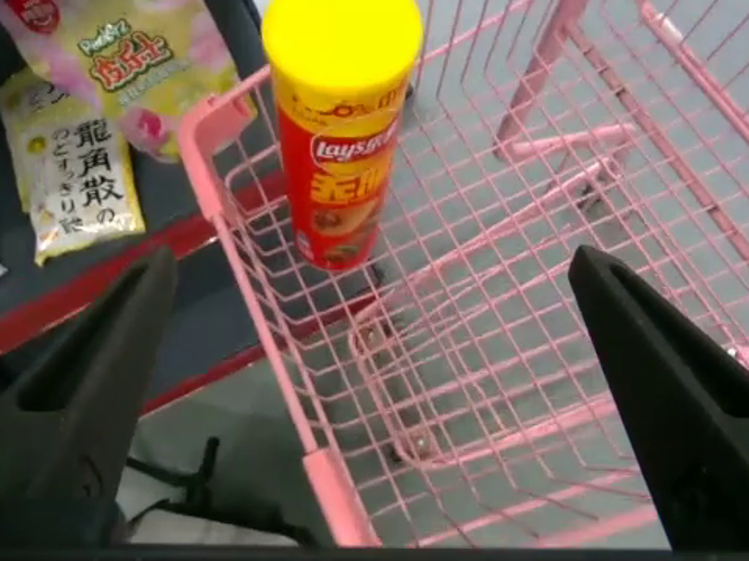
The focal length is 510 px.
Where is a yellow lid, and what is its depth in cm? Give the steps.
Location: (340, 44)
Opposite edges: (264, 46), (418, 46)
Size in pixels = 418 − 264 = 154 px
Physical size ≈ 6.5 cm
Distance = focal length × physical size ÷ size in pixels = 510 × 6.5 ÷ 154 = 21.5 cm
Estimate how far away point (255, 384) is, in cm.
100.4
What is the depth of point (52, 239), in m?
0.565
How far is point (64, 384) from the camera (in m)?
0.083
